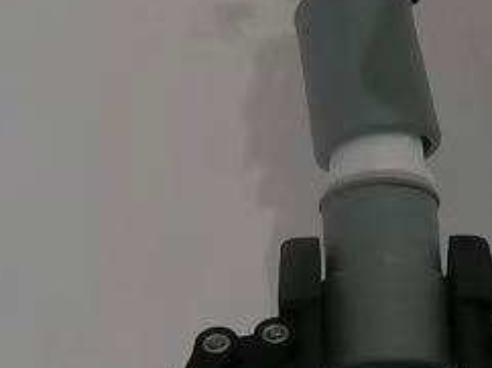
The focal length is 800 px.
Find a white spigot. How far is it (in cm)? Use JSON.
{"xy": [379, 163], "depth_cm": 16.5}
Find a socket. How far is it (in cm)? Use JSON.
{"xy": [366, 62], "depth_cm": 17.1}
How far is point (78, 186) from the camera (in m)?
0.299
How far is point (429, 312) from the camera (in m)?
0.155
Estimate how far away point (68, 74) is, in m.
0.326
